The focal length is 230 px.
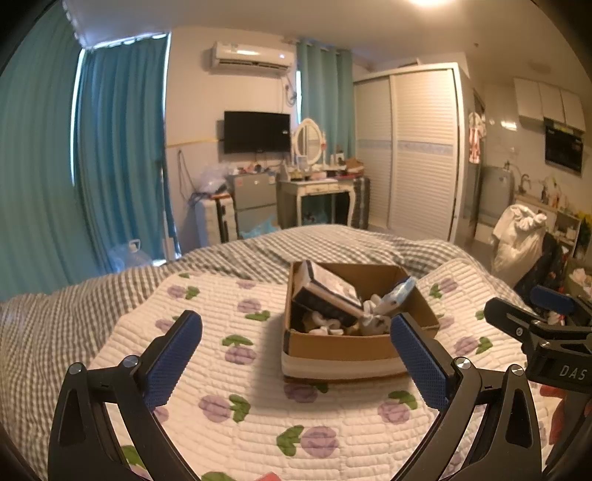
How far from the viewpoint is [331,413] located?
24.0 cm

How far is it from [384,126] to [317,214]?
134.5 centimetres

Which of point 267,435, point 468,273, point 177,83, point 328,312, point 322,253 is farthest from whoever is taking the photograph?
point 177,83

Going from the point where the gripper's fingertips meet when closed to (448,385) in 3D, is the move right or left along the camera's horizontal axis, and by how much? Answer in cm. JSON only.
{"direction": "right", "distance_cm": 5.4}

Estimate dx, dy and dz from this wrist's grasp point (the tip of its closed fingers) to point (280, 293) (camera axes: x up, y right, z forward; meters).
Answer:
(-0.061, -0.029, 0.356)

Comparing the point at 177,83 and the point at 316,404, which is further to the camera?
the point at 177,83

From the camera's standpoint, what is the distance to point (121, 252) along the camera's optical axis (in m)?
1.549

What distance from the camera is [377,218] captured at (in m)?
2.703

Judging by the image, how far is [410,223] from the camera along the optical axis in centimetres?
230.0

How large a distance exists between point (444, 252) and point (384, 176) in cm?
224.4

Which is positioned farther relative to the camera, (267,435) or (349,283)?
(349,283)

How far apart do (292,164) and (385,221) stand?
128.9cm

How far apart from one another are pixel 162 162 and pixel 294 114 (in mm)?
1464

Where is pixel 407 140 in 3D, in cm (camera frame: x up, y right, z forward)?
(117.2, 121.9, 202.8)

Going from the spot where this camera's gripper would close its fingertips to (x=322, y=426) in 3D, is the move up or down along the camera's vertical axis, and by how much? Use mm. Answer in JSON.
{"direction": "down", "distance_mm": 186}

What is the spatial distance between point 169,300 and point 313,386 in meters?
0.315

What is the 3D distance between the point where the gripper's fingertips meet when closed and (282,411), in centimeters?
21.2

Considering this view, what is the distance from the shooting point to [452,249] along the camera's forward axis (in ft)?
1.614

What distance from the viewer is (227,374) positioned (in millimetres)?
292

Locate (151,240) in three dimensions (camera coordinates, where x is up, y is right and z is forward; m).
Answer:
(0.086, -1.345, 1.862)

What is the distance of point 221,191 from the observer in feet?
5.841

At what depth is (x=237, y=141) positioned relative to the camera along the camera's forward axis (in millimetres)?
1944

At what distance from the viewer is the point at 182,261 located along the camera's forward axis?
1.922 feet

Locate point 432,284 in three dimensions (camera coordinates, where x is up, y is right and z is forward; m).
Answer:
(-0.082, 0.323, 0.460)

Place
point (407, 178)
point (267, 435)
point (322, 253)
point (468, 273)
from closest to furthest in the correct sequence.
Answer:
1. point (267, 435)
2. point (468, 273)
3. point (322, 253)
4. point (407, 178)

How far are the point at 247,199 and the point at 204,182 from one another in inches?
16.35

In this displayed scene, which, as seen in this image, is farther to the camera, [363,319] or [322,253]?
[322,253]
